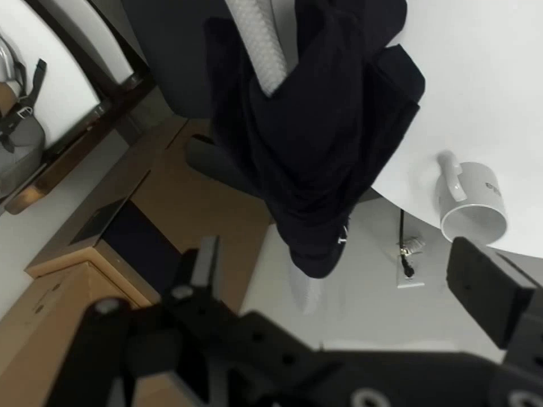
Could you work out the distance between point (108, 221) and point (155, 79), in mm? A rough figure will do. Answer: Around 392 mm.
Locate the cloth and estimate the distance from the camera (mm). It may not be in the frame, in which case answer "not visible". Answer: (317, 130), 269 mm
